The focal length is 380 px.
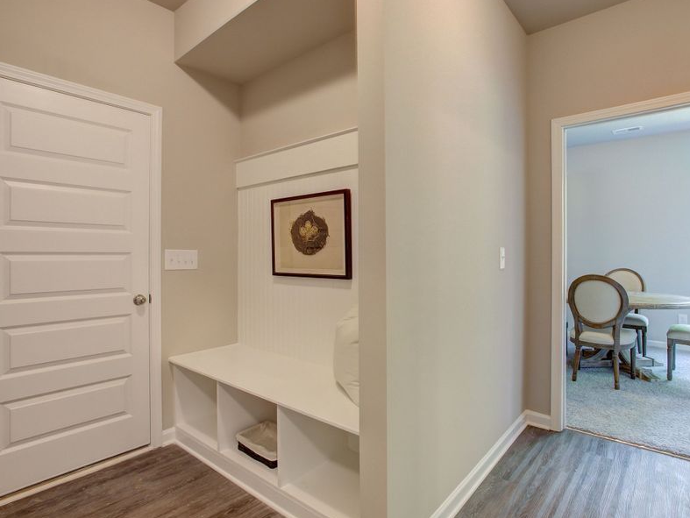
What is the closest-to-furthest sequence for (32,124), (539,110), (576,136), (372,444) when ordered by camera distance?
(372,444), (32,124), (539,110), (576,136)

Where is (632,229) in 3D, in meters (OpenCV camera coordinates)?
(3.58, -0.37, 4.79)

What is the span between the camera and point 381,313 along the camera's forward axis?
52.0 inches

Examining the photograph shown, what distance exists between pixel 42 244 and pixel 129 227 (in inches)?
16.4

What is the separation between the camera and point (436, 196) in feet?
5.27

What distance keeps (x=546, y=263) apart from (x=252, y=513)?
221 cm

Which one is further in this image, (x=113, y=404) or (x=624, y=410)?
(x=624, y=410)

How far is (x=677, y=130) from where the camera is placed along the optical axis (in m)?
4.44

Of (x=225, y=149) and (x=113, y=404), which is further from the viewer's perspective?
(x=225, y=149)

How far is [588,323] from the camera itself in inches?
136

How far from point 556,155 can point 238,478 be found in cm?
266

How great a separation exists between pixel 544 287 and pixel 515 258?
12.9 inches

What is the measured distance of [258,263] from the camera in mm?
2646

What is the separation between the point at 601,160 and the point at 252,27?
477 centimetres

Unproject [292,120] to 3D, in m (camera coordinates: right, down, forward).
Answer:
(-0.34, -0.90, 2.50)

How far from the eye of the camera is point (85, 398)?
2.06 meters

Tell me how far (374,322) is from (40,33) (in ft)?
7.15

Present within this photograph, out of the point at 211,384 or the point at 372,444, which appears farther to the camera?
the point at 211,384

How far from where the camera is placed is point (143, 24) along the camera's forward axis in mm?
2262

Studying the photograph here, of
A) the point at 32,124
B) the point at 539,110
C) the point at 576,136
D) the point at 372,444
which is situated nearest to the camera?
the point at 372,444

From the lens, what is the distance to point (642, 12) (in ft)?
7.05

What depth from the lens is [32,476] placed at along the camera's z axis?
1.89 metres

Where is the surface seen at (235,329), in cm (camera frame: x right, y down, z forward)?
(-80, 51, 279)
